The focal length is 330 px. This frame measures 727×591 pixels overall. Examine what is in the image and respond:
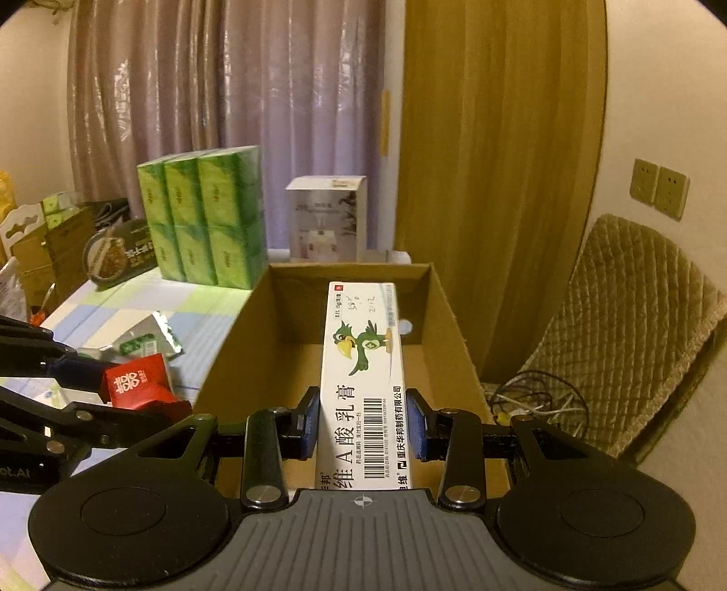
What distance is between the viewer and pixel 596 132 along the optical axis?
58.6 centimetres

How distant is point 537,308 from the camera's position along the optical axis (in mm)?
866

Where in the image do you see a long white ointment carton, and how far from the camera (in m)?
(364, 387), 0.143 m

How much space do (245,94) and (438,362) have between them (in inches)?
59.31

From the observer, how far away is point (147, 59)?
106.2 cm

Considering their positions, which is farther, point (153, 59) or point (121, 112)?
point (121, 112)

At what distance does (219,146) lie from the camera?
1339 mm

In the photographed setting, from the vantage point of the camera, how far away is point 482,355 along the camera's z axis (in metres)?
0.956

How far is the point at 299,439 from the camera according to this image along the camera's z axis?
0.320ft

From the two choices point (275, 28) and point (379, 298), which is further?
point (275, 28)

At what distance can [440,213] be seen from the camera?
28.67 inches

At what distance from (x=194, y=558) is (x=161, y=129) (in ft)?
5.988

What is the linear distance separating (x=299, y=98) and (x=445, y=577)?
1.600m

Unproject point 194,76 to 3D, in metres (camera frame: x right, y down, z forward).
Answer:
(-0.766, -1.088, 1.138)

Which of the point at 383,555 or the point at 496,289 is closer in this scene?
the point at 383,555

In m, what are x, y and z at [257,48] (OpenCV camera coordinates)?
(-0.473, -1.211, 1.153)

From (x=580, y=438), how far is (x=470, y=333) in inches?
16.77

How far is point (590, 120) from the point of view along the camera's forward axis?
57.3 centimetres
